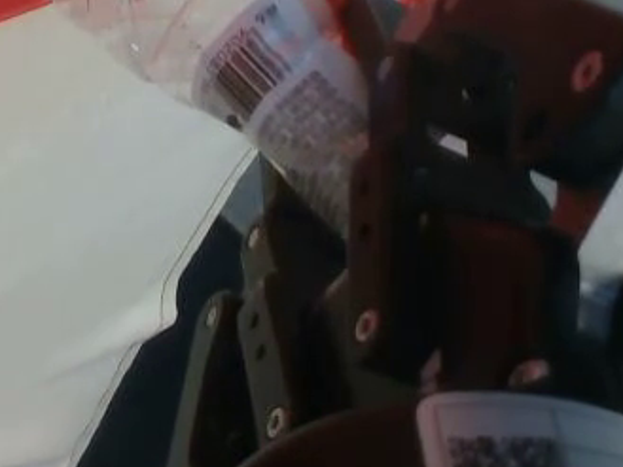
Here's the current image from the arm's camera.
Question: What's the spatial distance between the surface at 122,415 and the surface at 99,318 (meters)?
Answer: About 0.390 meters, straight-line.

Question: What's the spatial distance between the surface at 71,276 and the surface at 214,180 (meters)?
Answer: About 0.131 meters, straight-line.

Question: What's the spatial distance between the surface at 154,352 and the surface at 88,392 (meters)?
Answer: About 0.239 meters, straight-line.

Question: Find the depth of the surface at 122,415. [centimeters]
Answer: Close to 112.9 centimeters.

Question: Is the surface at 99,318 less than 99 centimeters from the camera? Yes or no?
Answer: Yes.

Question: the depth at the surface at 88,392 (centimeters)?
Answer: It's 88.9 centimeters away.

